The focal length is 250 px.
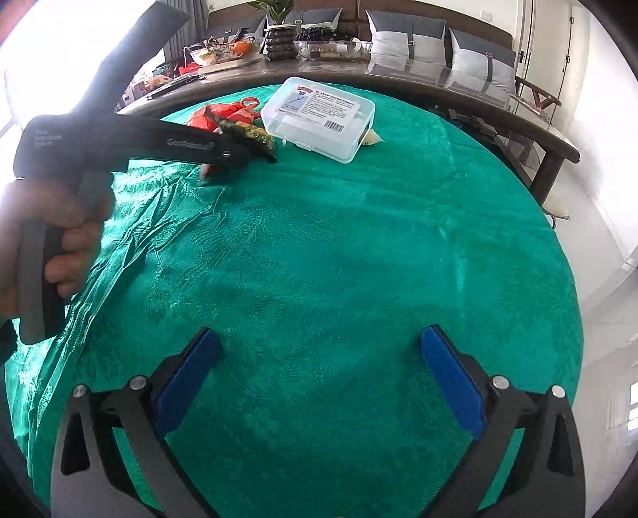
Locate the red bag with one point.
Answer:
(210, 110)

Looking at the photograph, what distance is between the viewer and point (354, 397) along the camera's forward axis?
9.3 cm

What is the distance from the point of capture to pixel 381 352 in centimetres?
10.5

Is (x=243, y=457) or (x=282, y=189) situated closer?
(x=243, y=457)

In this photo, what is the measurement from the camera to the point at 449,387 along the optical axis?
75 millimetres

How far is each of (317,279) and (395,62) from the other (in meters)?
1.91

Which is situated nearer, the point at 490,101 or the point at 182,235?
the point at 182,235

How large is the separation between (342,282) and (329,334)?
0.03 m

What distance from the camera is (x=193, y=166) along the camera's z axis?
20.7 cm

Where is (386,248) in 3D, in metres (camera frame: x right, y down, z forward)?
(0.041, -0.009, 0.141)

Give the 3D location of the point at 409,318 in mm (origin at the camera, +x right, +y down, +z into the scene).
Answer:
(46, 27, 114)

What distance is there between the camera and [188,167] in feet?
0.68

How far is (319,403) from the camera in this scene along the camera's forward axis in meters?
0.09

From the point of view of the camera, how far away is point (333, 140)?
17.7 cm

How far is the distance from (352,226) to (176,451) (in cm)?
16.0

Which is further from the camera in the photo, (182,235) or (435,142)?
(435,142)

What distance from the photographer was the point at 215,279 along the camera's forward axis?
13.0 cm

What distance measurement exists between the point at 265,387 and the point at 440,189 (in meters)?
0.19
